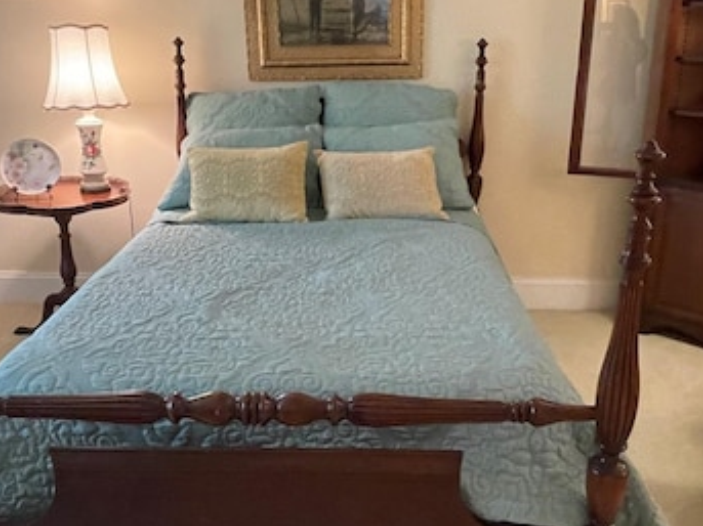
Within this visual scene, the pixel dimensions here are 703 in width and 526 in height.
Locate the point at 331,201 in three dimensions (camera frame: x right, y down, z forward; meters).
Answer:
(-0.08, -0.25, 2.62)

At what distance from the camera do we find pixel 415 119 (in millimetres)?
2907

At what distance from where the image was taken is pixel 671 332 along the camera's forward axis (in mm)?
3100

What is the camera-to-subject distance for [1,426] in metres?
1.42

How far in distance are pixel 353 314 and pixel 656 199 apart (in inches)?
32.5

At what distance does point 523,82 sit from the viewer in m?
3.09

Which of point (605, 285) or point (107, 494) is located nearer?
point (107, 494)

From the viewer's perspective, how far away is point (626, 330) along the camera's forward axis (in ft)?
4.12

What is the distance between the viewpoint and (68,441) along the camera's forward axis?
1421 millimetres

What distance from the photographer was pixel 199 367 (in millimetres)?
1481

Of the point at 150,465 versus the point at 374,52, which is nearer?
the point at 150,465

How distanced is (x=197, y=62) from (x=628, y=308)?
2.48 m

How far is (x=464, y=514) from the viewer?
4.40 feet

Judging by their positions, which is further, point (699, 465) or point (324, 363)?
point (699, 465)

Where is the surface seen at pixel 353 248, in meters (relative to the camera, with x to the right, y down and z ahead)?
(0.01, -0.05, 2.24)

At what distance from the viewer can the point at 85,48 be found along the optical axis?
9.24 ft

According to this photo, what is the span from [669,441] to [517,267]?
4.04 feet

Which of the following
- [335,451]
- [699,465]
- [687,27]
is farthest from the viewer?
[687,27]

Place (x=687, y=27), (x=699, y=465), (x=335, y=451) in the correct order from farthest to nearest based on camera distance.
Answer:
(x=687, y=27)
(x=699, y=465)
(x=335, y=451)

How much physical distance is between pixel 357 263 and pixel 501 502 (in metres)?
0.92

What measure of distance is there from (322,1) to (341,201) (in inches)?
40.9

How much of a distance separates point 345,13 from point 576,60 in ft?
3.63

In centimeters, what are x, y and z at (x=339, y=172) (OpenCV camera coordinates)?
(-5, -36, 263)
